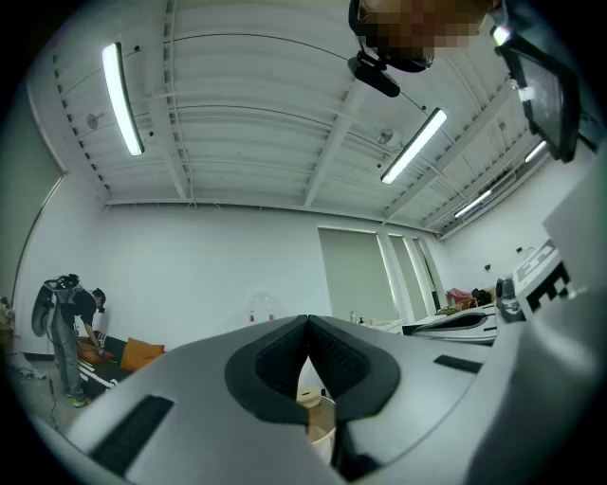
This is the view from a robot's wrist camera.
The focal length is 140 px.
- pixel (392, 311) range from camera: 2.16 meters
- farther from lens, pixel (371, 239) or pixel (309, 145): pixel (371, 239)
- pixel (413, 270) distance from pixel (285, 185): 3.28 meters
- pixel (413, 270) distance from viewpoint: 2.82 meters
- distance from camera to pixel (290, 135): 1.39 meters
